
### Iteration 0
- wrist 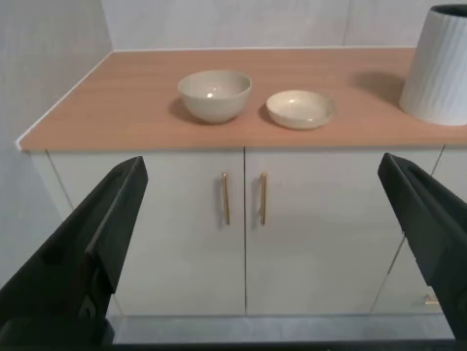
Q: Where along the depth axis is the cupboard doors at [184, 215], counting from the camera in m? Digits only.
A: 0.729
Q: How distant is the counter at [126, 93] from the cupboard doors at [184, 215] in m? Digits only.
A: 0.318
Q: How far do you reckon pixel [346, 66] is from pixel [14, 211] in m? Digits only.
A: 0.890
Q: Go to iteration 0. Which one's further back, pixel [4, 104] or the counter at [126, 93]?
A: counter at [126, 93]

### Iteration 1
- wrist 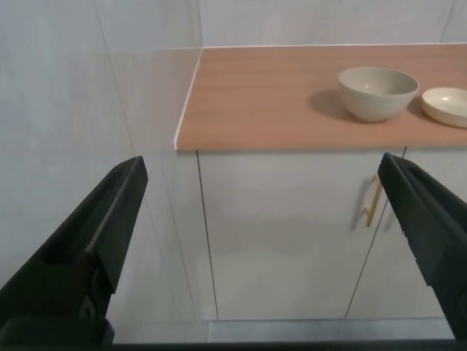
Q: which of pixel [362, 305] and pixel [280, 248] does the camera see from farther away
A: pixel [362, 305]
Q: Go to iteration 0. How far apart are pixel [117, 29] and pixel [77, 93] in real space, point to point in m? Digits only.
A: 0.370
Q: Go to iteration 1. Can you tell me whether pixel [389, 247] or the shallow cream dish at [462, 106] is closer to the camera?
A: shallow cream dish at [462, 106]
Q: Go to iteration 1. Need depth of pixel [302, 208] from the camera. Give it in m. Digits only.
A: 0.676
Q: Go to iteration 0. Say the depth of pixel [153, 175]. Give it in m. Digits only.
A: 0.649
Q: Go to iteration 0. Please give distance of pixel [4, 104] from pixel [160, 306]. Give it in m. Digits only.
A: 0.696
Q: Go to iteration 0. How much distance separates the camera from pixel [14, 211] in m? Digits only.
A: 0.605
